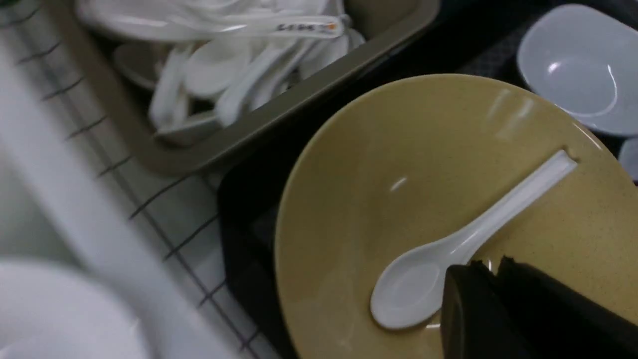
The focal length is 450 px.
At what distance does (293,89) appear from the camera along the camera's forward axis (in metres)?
0.278

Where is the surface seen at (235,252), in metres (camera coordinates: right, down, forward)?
(-0.061, 0.047, 0.316)

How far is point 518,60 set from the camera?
398mm

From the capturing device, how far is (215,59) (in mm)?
307

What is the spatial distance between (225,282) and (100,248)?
90 millimetres

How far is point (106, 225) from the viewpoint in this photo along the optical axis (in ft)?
1.050

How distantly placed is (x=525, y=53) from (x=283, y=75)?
23.8 cm

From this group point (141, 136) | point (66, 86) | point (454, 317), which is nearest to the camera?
point (454, 317)

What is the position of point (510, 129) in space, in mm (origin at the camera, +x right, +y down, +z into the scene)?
(126, -37, 303)

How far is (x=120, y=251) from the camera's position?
0.315 meters

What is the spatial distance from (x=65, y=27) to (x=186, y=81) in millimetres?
80

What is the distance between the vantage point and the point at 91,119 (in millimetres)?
348

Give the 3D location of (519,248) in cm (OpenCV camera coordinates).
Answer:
(13.5, 4.3, 30.7)

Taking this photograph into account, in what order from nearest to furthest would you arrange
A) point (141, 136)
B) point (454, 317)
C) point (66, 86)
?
1. point (454, 317)
2. point (141, 136)
3. point (66, 86)

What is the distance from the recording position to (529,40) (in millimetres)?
413

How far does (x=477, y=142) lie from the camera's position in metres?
0.311

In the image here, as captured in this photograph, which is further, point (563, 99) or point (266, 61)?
point (563, 99)

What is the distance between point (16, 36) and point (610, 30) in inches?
19.96

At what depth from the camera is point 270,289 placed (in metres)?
0.306

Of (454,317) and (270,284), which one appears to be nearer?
(454,317)

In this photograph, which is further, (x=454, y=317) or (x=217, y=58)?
(x=217, y=58)

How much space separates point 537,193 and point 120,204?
0.946 feet

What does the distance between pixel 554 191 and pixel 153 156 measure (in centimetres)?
25.2
